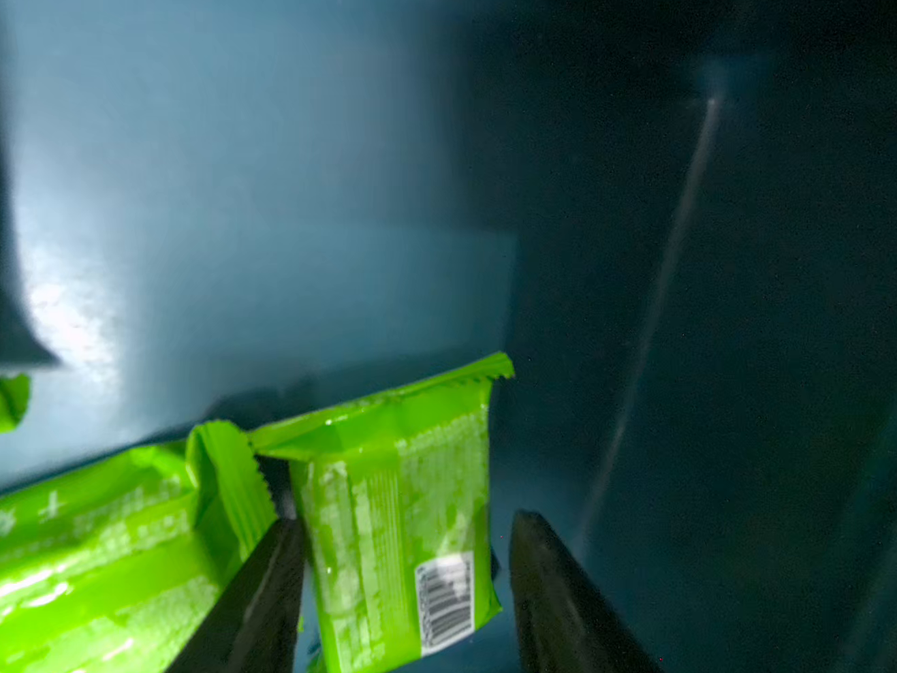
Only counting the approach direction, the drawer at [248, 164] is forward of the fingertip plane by 2.0 cm.
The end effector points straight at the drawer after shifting 2.8 cm left and 6.9 cm up.
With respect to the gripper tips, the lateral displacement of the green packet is 0.4 cm left.
